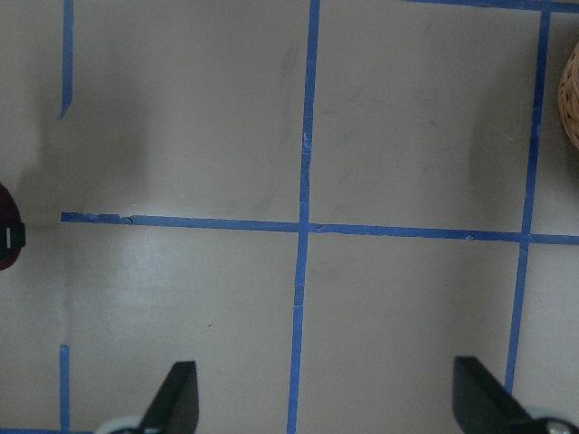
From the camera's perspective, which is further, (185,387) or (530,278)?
(530,278)

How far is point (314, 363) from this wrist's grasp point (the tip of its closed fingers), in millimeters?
311

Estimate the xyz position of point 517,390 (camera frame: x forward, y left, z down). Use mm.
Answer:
(464, -247, 196)

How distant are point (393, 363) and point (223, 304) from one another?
19.7cm

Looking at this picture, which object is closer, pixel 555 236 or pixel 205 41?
pixel 205 41

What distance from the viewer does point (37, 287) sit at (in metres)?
0.435

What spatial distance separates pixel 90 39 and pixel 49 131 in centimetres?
10.1

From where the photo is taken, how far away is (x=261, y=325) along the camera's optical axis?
44.7cm

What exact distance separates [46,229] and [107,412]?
0.681 ft

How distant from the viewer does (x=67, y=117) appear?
0.419 m

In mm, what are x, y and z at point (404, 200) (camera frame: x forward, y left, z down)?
(438, -115, -15)

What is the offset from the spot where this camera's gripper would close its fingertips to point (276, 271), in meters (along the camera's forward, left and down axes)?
(0.282, 0.030, 0.001)

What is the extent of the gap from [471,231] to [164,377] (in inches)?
14.33

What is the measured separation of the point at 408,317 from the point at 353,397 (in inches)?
4.21

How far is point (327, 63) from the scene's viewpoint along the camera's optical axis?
42.2 cm

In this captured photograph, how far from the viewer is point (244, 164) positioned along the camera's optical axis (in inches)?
16.90

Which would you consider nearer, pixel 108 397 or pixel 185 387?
pixel 185 387

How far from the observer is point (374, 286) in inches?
17.58

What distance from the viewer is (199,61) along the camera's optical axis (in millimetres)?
418

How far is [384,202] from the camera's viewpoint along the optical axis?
43.8 cm

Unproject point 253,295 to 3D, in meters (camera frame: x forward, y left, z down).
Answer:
(0.443, 0.044, 0.086)

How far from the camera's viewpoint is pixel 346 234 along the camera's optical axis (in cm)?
44.0

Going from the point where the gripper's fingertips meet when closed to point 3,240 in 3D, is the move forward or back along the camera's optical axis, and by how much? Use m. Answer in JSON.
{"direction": "forward", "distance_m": 0.154}

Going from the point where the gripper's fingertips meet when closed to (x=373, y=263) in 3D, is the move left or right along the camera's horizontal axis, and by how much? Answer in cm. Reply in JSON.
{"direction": "right", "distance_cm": 7.2}

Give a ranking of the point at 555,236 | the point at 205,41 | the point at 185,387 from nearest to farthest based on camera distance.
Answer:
the point at 185,387, the point at 205,41, the point at 555,236

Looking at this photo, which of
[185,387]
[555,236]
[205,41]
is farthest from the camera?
[555,236]

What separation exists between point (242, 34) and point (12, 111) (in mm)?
243
